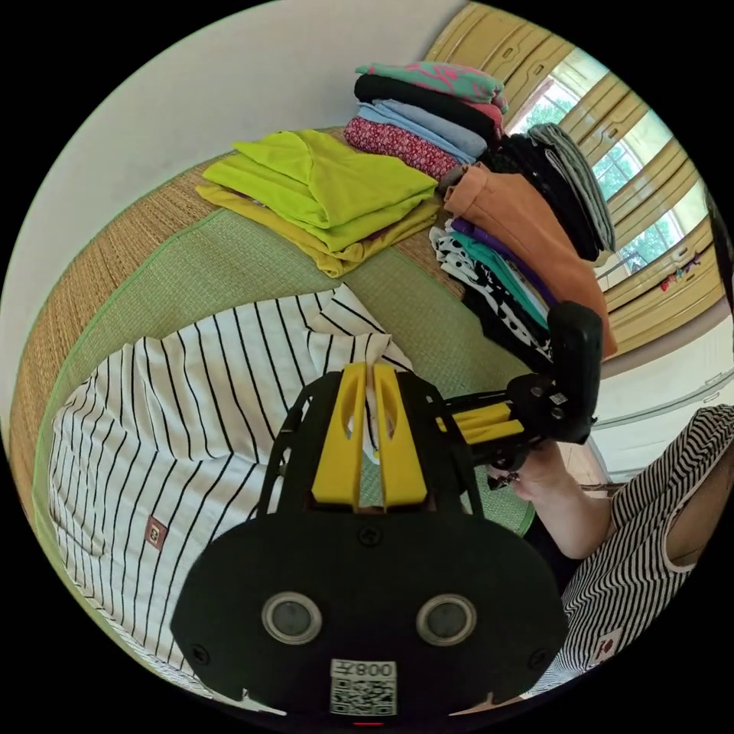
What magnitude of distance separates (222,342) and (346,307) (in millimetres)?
155

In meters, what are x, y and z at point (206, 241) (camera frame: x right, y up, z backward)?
(-0.247, 0.201, -0.230)

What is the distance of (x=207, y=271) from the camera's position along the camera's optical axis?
222mm

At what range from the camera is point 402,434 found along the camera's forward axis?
0.269 ft

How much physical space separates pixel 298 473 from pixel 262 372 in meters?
0.172

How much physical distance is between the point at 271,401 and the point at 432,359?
211 millimetres

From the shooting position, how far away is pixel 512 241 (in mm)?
239

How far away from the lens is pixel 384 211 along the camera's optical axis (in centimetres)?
28.4

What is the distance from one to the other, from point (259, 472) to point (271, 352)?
0.124 metres

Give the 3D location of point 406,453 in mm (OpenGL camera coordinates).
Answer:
(13, -29, -75)

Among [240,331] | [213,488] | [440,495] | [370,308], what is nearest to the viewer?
[440,495]

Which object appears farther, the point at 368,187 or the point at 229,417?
the point at 368,187

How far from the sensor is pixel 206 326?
204 millimetres

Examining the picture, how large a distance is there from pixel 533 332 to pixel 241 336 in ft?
1.542

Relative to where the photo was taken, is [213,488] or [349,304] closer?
[213,488]

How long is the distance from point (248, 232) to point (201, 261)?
3.29 inches

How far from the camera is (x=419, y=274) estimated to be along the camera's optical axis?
1.095 ft

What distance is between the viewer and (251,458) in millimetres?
177

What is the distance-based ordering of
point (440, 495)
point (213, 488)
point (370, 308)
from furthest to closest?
point (370, 308)
point (213, 488)
point (440, 495)

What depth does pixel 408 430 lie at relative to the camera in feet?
0.274

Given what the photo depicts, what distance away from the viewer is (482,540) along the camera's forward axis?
0.144 feet

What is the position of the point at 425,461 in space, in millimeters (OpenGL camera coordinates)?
(20, -31, -72)

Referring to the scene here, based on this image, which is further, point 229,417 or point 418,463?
point 229,417
